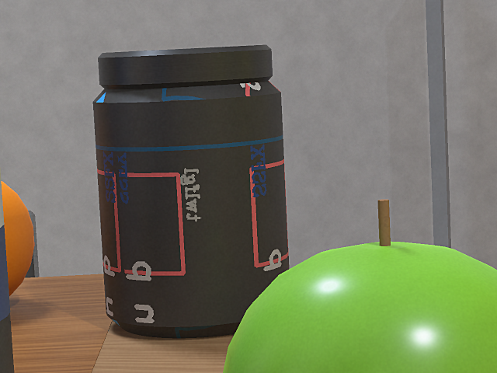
Which is nearer in depth, pixel (293, 144) or the jar at (189, 187)? -> the jar at (189, 187)
How far is pixel (36, 118) beyond pixel (231, 56) as seen from the camera? -> 332.2 cm
From where this photo was taken, how far away is pixel (463, 245)? -> 421.1 cm
Let me know the depth of pixel (477, 350). -> 25.9 cm
